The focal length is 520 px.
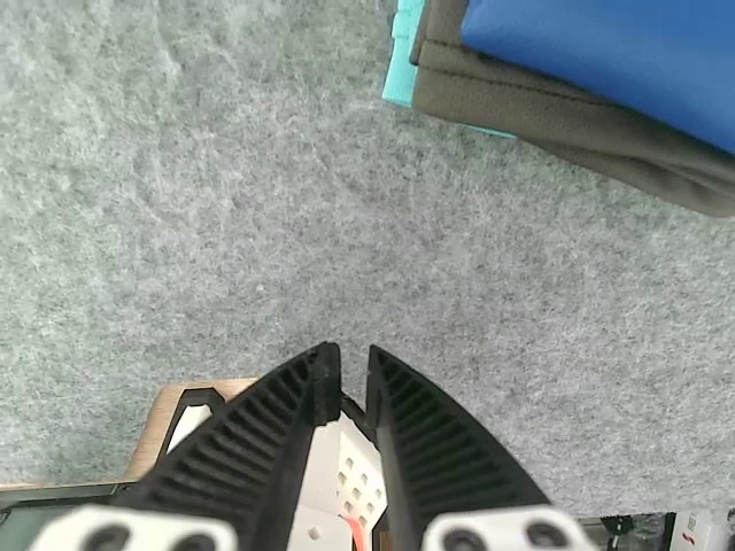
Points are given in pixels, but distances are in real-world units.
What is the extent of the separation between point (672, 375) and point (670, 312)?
32 mm

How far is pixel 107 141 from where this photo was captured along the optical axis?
188mm

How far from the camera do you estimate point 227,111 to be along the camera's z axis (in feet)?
0.60

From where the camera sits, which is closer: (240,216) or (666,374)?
(240,216)

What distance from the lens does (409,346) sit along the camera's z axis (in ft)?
0.73

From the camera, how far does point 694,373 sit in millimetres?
228

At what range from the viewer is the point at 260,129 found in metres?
0.19

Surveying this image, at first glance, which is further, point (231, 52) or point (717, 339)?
point (717, 339)

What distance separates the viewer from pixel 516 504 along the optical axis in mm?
83

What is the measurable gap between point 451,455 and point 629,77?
9.0 cm

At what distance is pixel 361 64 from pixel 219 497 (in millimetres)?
145

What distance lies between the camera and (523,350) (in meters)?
0.22

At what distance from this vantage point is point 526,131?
0.464 feet

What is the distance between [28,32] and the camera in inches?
6.83

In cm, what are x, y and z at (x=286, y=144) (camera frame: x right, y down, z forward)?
(-3.3, -4.8, 18.8)

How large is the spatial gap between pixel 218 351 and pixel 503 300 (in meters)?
0.12

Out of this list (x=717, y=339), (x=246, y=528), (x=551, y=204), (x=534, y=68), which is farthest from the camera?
(x=717, y=339)

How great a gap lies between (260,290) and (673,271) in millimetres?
167

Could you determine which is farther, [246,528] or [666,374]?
[666,374]

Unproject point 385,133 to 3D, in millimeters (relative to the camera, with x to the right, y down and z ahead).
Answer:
(2, -51, 187)

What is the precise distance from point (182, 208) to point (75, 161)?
40mm

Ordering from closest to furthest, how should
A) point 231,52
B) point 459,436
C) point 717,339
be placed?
point 459,436 → point 231,52 → point 717,339

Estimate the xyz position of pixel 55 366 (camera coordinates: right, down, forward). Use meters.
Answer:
(-0.140, 0.039, 0.225)
